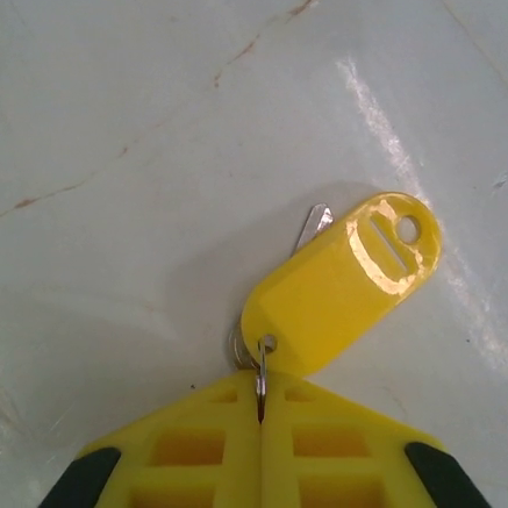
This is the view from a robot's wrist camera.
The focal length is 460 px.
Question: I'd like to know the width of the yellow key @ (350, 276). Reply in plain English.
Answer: The width of the yellow key @ (350, 276) is 2.1 cm.

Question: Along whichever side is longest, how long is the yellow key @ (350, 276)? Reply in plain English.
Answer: The true length of the yellow key @ (350, 276), not its pixel size, is 4.8 cm.

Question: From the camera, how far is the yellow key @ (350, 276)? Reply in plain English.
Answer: The distance from the camera to the yellow key @ (350, 276) is 9.3 cm.

